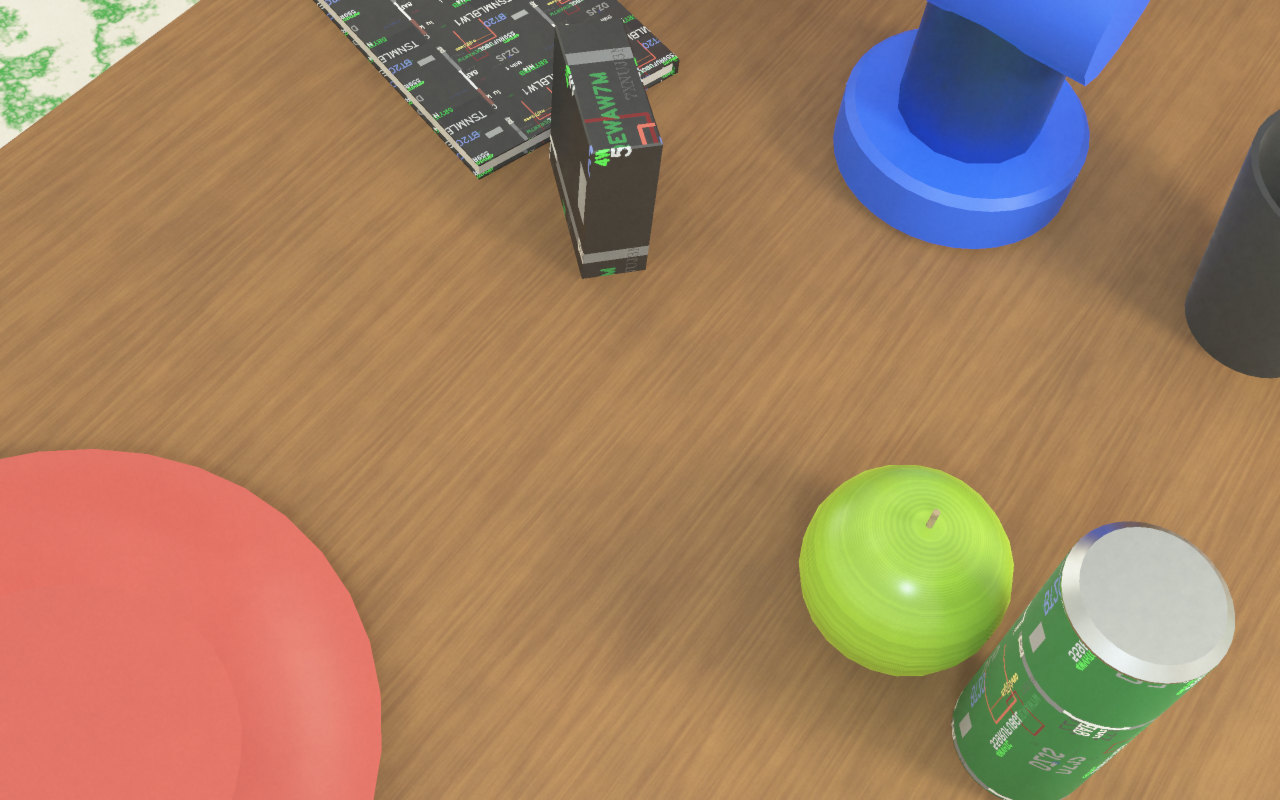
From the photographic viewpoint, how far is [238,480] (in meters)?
0.57

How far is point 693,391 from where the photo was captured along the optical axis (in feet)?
2.02

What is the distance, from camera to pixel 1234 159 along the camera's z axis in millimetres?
712

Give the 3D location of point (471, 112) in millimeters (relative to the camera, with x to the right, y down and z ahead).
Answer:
(-79, -135, 674)

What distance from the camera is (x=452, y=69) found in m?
0.69

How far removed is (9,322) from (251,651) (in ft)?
0.62

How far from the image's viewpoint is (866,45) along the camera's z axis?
73.4cm

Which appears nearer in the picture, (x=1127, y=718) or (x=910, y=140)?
(x=1127, y=718)

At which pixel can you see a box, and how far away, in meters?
(603, 147), 0.571 meters

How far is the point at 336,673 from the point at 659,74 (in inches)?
13.41

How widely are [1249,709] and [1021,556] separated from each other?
0.10 metres

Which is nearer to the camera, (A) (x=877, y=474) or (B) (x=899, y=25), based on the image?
(A) (x=877, y=474)

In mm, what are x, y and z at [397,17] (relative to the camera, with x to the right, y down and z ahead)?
(-119, -187, 703)

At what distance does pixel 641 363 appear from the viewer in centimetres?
62.0

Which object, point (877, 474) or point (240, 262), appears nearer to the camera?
point (877, 474)

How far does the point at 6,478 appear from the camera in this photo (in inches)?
21.61

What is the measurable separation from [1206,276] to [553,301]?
0.29 metres

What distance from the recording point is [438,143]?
0.68 metres
